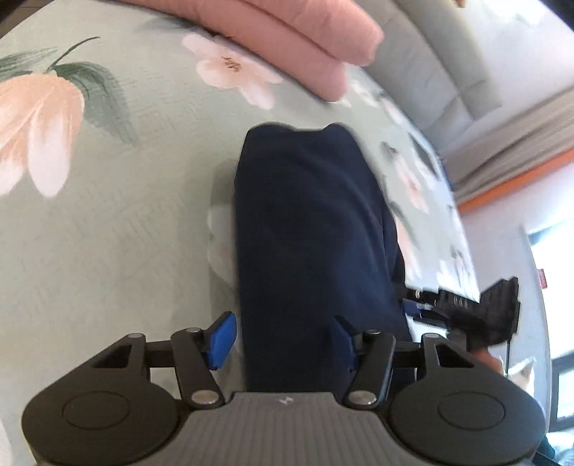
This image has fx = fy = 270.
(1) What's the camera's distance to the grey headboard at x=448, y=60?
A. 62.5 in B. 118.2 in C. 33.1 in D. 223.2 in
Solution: C
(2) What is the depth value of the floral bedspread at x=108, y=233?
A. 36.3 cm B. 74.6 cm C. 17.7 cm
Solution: C
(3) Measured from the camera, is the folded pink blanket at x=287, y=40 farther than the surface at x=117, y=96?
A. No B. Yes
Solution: B
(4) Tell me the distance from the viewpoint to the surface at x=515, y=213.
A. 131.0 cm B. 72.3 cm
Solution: A
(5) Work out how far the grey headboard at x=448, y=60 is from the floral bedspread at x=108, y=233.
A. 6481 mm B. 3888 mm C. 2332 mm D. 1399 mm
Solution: D
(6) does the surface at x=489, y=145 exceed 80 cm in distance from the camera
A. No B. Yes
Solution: B
